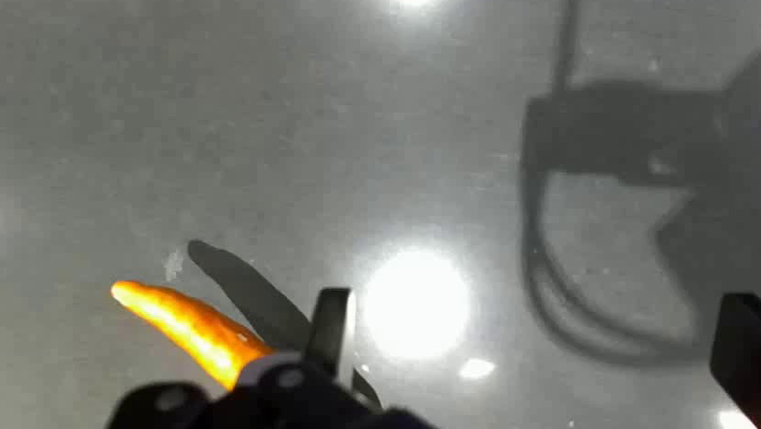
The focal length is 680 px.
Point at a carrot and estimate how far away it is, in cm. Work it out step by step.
Position in the image: (213, 339)
Edges: (174, 341), (204, 303)
Size in the image = sqrt((204 - 174)^2 + (341 - 303)^2) = 48 px
Physical size ≈ 2.2 cm
Distance = focal length * physical size / size in the image = 680 * 2.2 / 48 = 31.2 cm
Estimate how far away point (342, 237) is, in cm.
34.9
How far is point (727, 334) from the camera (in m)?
0.158
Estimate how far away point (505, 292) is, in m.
0.334
